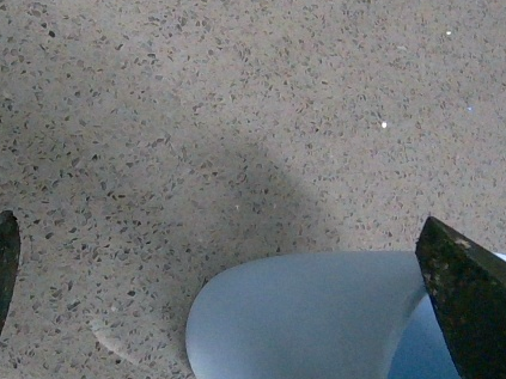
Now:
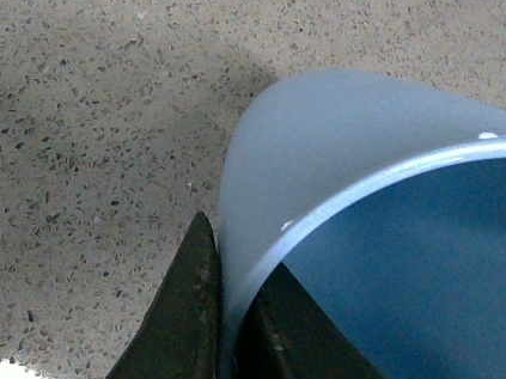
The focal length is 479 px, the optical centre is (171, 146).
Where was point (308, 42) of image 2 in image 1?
[322, 142]
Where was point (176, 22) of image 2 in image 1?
[201, 121]
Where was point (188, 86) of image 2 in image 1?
[208, 183]
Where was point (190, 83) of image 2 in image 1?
[210, 179]
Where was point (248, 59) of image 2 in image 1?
[265, 157]
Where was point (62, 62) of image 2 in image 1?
[94, 157]
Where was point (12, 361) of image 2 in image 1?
out of view
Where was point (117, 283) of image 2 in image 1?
[127, 371]
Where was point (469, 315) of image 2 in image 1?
out of view
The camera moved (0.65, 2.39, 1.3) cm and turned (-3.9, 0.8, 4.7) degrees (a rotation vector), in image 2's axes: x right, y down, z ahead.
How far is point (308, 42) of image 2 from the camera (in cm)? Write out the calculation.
In image 1: (322, 142)
Lens distortion: small
Corrected for the turn = (322, 142) rotated by (3.9, -0.8, -4.7) degrees = (313, 97)
Parallax in y = 97 - 42 = 55 px
Pixels from centre = 97 - 146 = -49 px
Depth = (focal length * move down - pixels from centre * move ahead) / parallax = (479 * 2.39 - (-49) * 1.3) / 55 = (1144.81 - (-63.7)) / 55 = 1208.51 / 55 = 22.0 cm
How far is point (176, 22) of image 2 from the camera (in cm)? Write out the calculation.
In image 1: (201, 121)
Lens distortion: small
Corrected for the turn = (201, 121) rotated by (3.9, -0.8, -4.7) degrees = (191, 86)
Parallax in y = 86 - 22 = 64 px
Pixels from centre = 86 - 146 = -60 px
Depth = (focal length * move down - pixels from centre * move ahead) / parallax = (479 * 2.39 - (-60) * 1.3) / 64 = (1144.81 - (-78)) / 64 = 1222.81 / 64 = 19.1 cm
